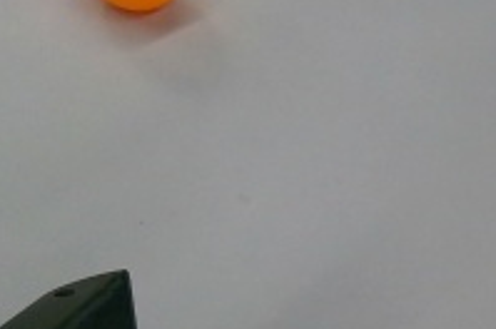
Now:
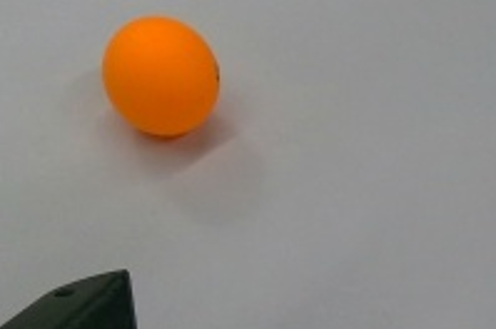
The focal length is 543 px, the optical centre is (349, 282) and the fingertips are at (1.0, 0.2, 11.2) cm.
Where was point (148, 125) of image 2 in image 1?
out of view
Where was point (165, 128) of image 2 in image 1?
[135, 2]
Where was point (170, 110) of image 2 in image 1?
out of view
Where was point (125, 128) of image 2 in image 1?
out of view
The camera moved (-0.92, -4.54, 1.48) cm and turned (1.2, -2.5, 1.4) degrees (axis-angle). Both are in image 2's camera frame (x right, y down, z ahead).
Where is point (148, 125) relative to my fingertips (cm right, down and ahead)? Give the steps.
Same point in image 1: out of view, so can't triangulate
Depth: about 19.3 cm
Right of the camera = (x - centre x) * depth / focal length = (148 - 349) * 19.3 / 543 = -7.1 cm
Down from the camera = (y - centre y) * depth / focal length = (125 - 282) * 19.3 / 543 = -5.6 cm
From the fingertips = (right, down, depth) - fingertips = (-7.1, -5.6, 19.3) - (1.0, 0.2, 11.2) = (-8.1, -5.8, 8.1) cm
Between the fingers? no
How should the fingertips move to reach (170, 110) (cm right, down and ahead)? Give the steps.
Same point in image 1: out of view, so can't triangulate
Depth: about 18.8 cm
Right of the camera = (x - centre x) * depth / focal length = (170 - 349) * 18.8 / 543 = -6.2 cm
Down from the camera = (y - centre y) * depth / focal length = (110 - 282) * 18.8 / 543 = -6.0 cm
From the fingertips = (right, down, depth) - fingertips = (-6.2, -6.0, 18.8) - (1.0, 0.2, 11.2) = (-7.2, -6.2, 7.6) cm
Between the fingers? no
